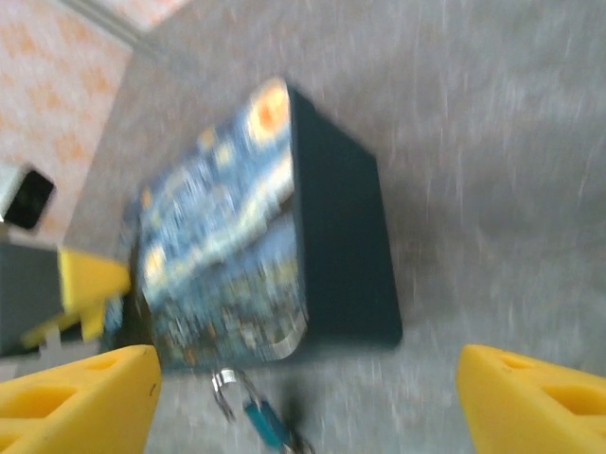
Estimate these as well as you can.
offset to the small teal padlock at column 282, row 440, gripper frame ... left by 1.3 cm, down by 10.9 cm, forward by 5.2 cm
